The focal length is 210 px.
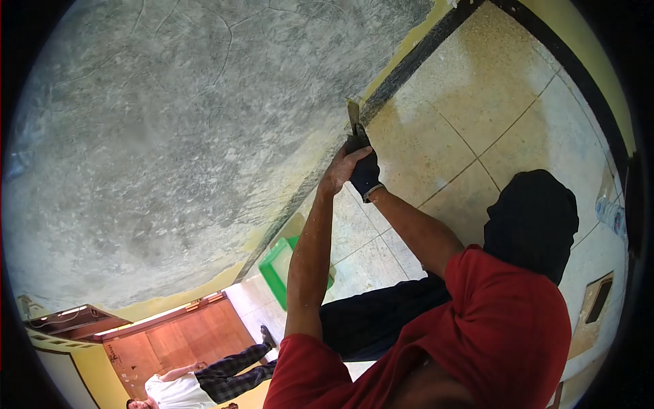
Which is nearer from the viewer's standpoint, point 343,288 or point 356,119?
point 356,119

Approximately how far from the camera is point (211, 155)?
36.3 centimetres

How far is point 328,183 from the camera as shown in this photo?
0.416 metres

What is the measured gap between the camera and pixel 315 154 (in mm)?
614

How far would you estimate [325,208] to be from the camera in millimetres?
410

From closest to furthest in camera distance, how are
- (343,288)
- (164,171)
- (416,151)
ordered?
(164,171) < (416,151) < (343,288)

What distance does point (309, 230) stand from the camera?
0.383m

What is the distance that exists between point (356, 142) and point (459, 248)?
1.000 ft

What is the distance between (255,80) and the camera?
279mm

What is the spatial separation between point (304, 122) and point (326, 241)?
0.270 meters

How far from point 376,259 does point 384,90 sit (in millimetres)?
546

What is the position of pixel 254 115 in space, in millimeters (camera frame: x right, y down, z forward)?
(-125, -165, 348)

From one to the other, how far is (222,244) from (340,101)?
0.687m

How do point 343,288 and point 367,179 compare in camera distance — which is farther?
point 343,288

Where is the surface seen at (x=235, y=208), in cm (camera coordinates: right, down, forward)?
(-26.7, 0.9, 60.0)

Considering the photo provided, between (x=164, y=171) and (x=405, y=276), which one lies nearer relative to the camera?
(x=164, y=171)

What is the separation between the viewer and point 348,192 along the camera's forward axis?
726 mm

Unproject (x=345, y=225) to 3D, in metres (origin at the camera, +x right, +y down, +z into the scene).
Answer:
(0.085, 0.073, 0.762)

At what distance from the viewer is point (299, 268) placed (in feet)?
1.138

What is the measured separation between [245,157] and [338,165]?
207 mm

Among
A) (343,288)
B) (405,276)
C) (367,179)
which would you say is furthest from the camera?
(343,288)

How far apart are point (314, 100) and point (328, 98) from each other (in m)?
0.040

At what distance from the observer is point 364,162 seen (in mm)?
426
